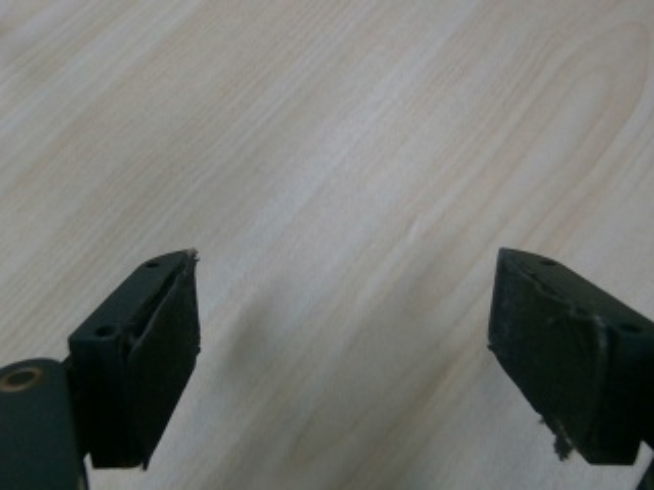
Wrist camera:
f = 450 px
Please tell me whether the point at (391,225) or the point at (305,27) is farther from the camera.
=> The point at (305,27)
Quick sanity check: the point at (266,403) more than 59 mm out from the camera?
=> Yes
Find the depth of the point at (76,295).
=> 129 mm
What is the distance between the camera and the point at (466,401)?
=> 116 mm
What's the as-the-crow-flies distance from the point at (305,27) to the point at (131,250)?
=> 99 mm
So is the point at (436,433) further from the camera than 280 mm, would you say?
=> No
